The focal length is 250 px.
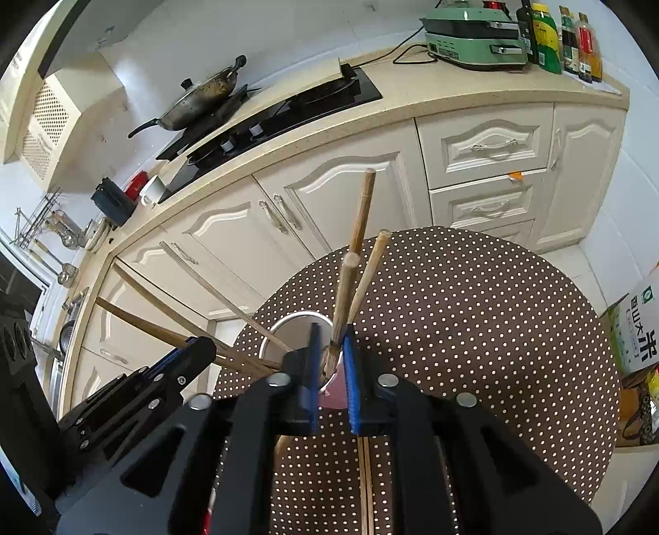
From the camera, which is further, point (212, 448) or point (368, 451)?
point (368, 451)

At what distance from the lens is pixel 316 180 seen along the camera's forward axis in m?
0.592

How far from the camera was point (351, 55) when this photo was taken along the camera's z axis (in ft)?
2.366

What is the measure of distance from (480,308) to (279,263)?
2.358 ft

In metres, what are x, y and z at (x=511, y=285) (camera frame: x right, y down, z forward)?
(0.223, 0.021, 0.252)

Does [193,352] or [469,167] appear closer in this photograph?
[193,352]

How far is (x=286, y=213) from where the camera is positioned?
2.232 ft

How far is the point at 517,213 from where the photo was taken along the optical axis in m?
0.647

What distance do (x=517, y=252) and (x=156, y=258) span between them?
109.0 cm

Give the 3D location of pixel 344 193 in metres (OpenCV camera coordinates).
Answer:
(0.040, -0.192, 0.627)

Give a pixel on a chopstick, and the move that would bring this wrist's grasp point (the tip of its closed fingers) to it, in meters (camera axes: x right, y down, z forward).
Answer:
(344,296), offset (0.006, -0.024, -0.016)

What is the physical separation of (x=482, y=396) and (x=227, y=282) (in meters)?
0.974

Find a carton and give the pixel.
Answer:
(636, 329)

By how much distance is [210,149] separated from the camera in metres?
0.693

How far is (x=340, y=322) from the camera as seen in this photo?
0.374 feet

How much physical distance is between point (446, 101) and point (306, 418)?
22.21 inches

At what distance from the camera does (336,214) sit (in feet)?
2.261

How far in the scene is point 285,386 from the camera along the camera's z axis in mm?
74

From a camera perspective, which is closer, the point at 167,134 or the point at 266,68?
the point at 266,68
